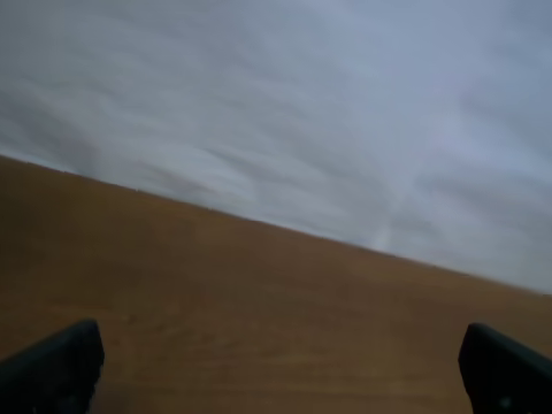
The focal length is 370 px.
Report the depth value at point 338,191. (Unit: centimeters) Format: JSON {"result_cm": 64.6}
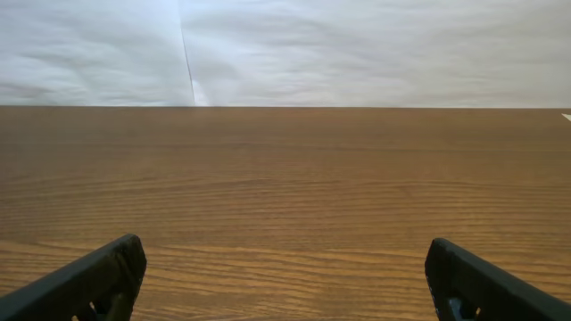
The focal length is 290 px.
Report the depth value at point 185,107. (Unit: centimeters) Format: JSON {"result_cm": 64.0}
